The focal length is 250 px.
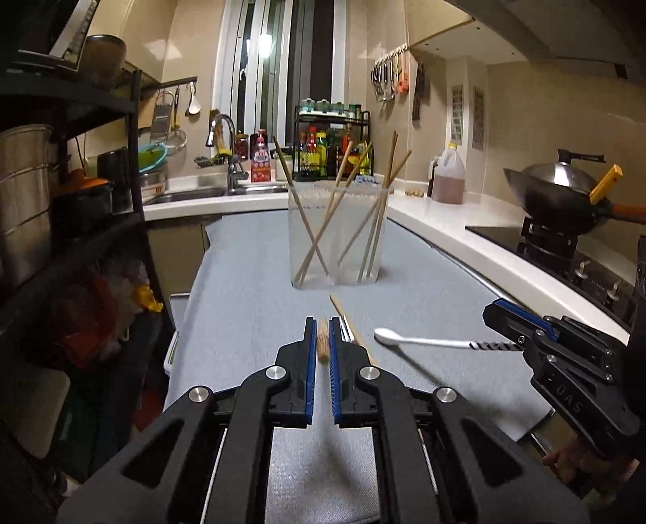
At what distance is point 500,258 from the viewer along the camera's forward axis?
37.8 cm

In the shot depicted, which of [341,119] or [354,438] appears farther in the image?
[341,119]

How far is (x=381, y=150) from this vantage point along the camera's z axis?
1143 millimetres

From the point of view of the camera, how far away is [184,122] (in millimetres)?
1024

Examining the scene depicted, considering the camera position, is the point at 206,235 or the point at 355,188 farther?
the point at 206,235

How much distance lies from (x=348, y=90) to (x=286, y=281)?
131.9 cm

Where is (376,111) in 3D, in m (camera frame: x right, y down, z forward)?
(0.276, -0.800, 1.124)

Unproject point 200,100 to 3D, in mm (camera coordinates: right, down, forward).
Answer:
(-663, -871, 1002)

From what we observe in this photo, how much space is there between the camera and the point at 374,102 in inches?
44.19

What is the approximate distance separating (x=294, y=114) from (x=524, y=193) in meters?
1.26

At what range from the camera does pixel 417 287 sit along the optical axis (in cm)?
38.9

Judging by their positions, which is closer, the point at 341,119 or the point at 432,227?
the point at 432,227

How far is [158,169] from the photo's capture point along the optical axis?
0.96 m

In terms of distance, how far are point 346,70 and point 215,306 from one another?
1.48 meters

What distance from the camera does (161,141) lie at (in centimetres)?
102.0

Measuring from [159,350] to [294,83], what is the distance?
1502 mm

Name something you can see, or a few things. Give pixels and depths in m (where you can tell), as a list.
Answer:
- wok [565,190]
- spoon [420,341]: 0.254 m
- wooden chopstick [322,341]
- clear two-compartment holder [338,236]
- sink [194,194]
- grey cloth [250,290]: 0.366 m

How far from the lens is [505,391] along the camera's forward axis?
0.612 ft
